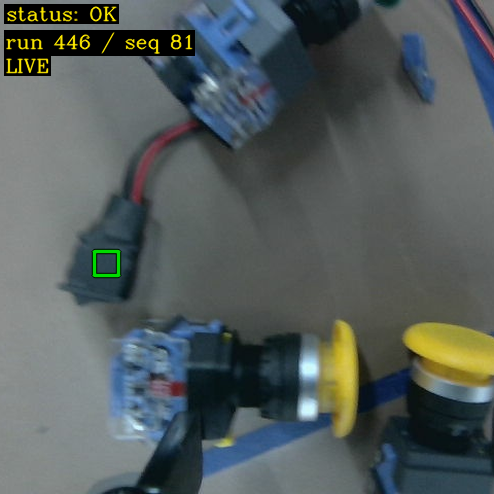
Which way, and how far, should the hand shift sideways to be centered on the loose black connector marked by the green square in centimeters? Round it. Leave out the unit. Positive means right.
-8
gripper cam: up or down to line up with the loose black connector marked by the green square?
up
